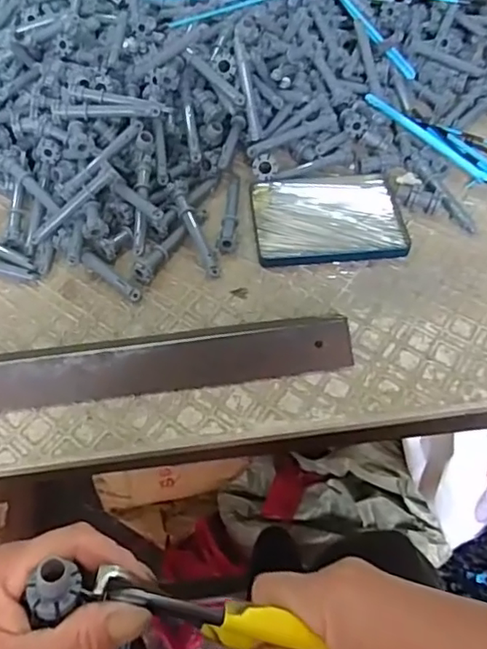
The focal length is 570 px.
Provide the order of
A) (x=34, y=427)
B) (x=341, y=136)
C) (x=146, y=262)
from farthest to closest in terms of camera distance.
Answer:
(x=341, y=136)
(x=146, y=262)
(x=34, y=427)

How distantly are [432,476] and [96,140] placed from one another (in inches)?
25.74

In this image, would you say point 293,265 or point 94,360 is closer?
point 94,360

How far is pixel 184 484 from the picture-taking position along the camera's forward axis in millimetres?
1053

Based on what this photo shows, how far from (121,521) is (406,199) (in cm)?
84.9

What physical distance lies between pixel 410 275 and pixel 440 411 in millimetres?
119

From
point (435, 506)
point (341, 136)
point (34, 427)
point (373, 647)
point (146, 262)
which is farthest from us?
point (435, 506)

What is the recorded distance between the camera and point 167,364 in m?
0.42

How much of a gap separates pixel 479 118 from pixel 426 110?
53 mm

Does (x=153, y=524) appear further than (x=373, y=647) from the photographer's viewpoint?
Yes

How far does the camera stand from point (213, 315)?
0.46 meters

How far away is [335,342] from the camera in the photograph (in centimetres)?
42.2

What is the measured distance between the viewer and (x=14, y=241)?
1.586 ft

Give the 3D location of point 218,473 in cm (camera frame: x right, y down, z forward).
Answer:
(-4.7, 26.5, 106.5)

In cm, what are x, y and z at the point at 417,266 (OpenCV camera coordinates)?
(14.4, -4.9, 48.2)

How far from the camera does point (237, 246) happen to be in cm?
49.0

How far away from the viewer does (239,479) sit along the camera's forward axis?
106.6cm

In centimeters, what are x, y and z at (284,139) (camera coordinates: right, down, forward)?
(4.0, -17.9, 53.9)

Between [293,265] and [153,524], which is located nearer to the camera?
[293,265]

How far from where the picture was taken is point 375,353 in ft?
1.44

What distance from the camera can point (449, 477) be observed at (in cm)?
80.2

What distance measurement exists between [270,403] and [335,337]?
0.07 m

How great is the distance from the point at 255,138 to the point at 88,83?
16.6cm
